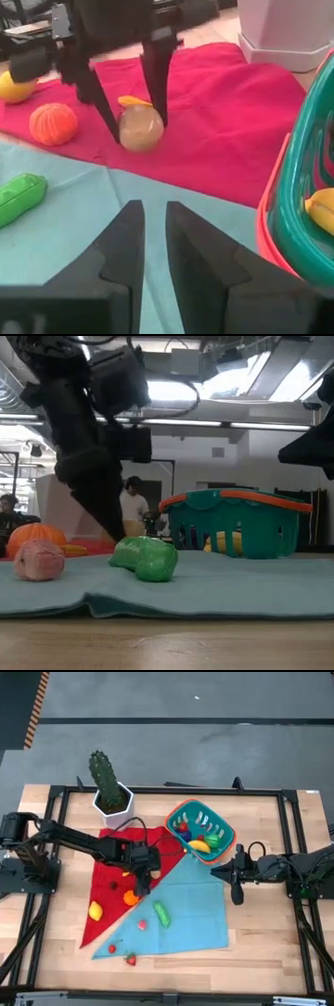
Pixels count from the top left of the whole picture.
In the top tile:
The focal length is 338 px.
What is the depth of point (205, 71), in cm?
43.4
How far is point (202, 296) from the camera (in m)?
0.074
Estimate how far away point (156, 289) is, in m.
0.223
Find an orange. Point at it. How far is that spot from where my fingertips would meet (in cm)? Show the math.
Where the fingertips would meet: at (158, 221), depth ≈ 10.9 cm
Orange: at (53, 123), depth ≈ 36.2 cm
Forward = object depth − fingertip depth = 36.2 − 10.9 = 25.3 cm
Right of the fingertips ≈ -8.8 cm
Down from the fingertips ≈ -6.1 cm
Straight-line distance = √(forward² + right² + down²) = √(25.3² + (-8.8)² + (-6.1)²) = 27.5 cm
